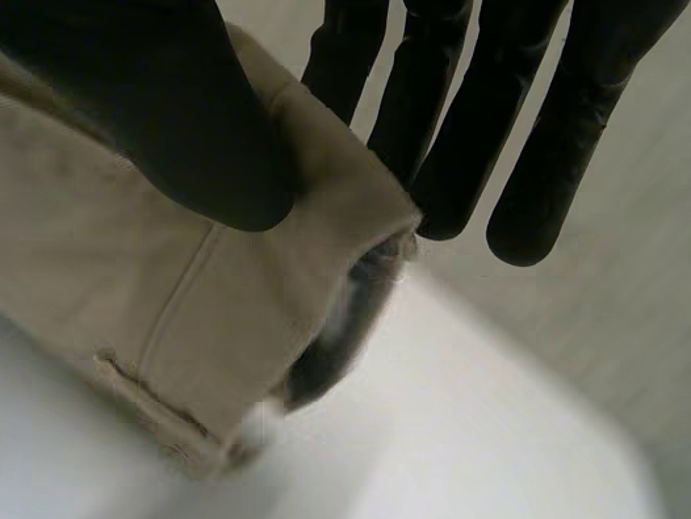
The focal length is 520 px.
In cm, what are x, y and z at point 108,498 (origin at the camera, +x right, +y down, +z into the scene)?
(-11.0, 11.1, 24.4)

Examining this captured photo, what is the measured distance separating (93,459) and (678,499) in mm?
704

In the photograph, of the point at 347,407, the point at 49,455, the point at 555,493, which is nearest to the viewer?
the point at 49,455

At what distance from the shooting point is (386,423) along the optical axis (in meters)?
0.40

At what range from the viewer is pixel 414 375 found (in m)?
0.48

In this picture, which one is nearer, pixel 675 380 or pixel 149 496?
pixel 149 496

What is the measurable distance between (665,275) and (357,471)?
1.536ft

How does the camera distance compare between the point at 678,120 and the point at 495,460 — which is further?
the point at 678,120

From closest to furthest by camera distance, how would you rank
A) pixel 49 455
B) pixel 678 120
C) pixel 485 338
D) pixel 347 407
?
pixel 49 455 < pixel 347 407 < pixel 678 120 < pixel 485 338

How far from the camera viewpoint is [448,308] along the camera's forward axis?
2.224 ft

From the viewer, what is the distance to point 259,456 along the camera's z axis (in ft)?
1.02

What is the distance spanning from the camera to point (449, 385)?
19.98 inches

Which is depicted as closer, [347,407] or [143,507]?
[143,507]

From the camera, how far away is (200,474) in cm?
28.0

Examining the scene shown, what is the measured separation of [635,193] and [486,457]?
0.36m

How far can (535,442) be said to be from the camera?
0.52 metres

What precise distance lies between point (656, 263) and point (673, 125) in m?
0.16

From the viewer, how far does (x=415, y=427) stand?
420 mm

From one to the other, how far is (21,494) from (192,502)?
76 millimetres

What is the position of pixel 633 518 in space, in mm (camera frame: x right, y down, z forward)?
(293, 263, 515)

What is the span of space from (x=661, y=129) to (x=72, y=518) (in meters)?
0.64

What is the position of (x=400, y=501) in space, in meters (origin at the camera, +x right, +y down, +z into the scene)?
(0.036, 0.161, 0.344)

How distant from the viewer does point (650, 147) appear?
1.899ft
